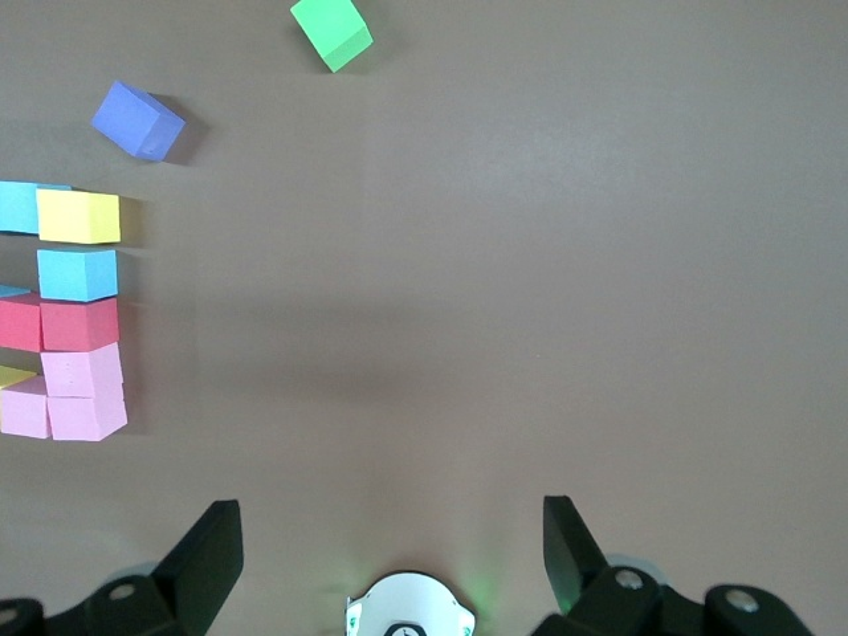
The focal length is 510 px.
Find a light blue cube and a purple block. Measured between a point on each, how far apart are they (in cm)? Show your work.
Light blue cube: at (130, 115), depth ≈ 58.0 cm
Purple block: at (24, 398), depth ≈ 65.6 cm
Difference across the image ≈ 38.1 cm
Depth difference = 65.6 − 58.0 = 7.6 cm
Straight-line distance = √(difference across the image² + depth difference²) = √(38.1² + 7.6²) = 38.9 cm
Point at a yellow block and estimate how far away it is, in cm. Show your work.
Position in the image: (72, 217)
Opposite edges: (76, 243), (80, 193)
Size in the image = √((80 − 76)² + (243 − 193)²) = 50 px
True size ≈ 6.0 cm
Depth = focal length × true size ÷ size in the image = 510 × 6.0 ÷ 50 = 61.2 cm
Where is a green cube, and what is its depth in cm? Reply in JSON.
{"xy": [334, 25], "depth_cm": 55.2}
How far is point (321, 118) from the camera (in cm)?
63.0
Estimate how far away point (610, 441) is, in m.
0.697
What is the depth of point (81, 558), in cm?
77.4
